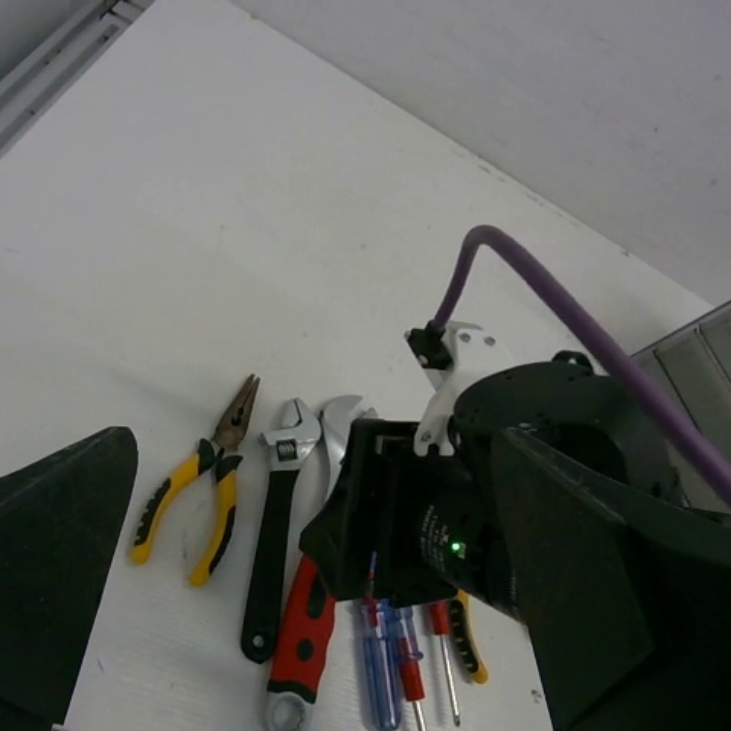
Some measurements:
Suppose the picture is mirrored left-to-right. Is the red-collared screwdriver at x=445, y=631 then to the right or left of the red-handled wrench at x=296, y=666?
left
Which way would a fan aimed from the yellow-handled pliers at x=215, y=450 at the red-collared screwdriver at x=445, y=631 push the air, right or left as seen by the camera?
right
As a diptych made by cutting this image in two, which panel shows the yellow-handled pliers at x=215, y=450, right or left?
left
